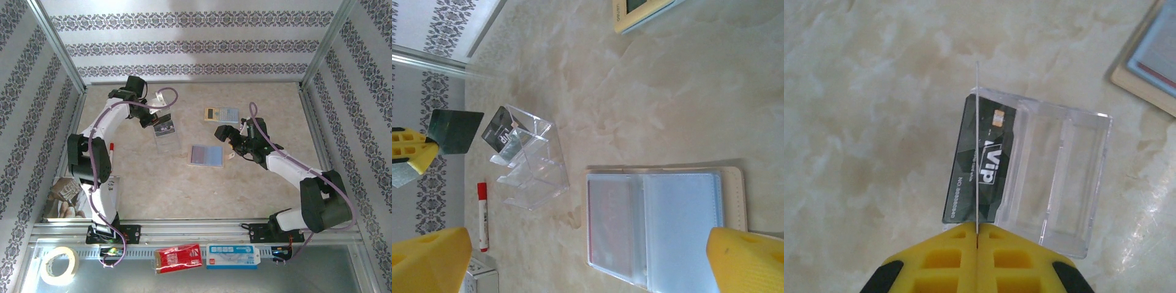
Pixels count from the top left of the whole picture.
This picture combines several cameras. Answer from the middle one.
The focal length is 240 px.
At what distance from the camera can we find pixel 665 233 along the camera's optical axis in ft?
0.611

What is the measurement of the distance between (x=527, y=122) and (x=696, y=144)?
20.6cm

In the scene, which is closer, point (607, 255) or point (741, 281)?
point (741, 281)

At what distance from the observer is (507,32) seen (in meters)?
0.481

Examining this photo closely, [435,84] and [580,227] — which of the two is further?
[435,84]

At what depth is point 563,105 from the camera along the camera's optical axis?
0.318 metres

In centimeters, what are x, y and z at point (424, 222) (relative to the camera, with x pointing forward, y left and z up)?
(65.0, 44.6, -20.3)

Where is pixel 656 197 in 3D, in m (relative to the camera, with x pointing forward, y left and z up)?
(0.195, -0.055, -0.040)

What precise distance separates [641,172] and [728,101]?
89 millimetres

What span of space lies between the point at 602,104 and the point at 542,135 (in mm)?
101

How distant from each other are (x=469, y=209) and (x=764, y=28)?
2.199 feet

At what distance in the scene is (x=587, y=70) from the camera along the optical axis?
282 mm

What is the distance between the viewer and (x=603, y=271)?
0.236 meters

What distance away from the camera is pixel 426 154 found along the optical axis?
279 millimetres

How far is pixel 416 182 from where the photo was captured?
657 mm

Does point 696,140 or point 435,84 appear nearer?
point 696,140

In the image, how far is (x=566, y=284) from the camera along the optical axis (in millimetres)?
293
